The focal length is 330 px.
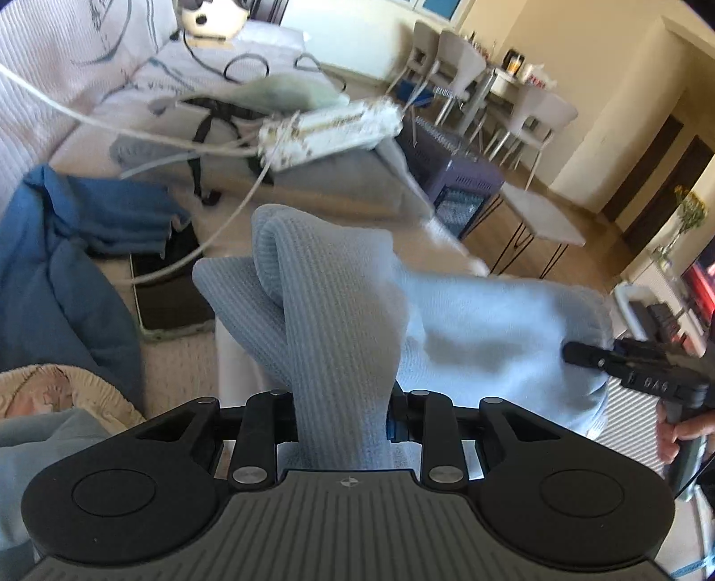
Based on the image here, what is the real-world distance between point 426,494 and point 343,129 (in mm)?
369

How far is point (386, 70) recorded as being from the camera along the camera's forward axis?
9.032 feet

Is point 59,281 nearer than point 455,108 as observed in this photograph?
Yes

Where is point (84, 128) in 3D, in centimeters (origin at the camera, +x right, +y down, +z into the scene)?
(-36.6, -24.4, 31.5)

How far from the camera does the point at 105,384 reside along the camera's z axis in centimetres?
16.4

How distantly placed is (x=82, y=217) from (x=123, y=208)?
43mm

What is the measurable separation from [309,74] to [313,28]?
2.229 metres

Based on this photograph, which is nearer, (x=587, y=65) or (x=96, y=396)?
(x=96, y=396)

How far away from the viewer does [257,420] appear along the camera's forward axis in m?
0.084

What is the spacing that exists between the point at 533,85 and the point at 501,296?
7.658ft

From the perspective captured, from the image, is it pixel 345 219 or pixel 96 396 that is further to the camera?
pixel 345 219

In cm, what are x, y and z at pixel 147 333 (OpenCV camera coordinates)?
(-14.6, 2.3, 21.7)

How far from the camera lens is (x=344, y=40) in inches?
95.06

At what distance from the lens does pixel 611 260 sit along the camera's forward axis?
2.413 metres

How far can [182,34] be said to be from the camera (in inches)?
30.58

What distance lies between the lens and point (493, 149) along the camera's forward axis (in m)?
2.131

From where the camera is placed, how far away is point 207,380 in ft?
0.733
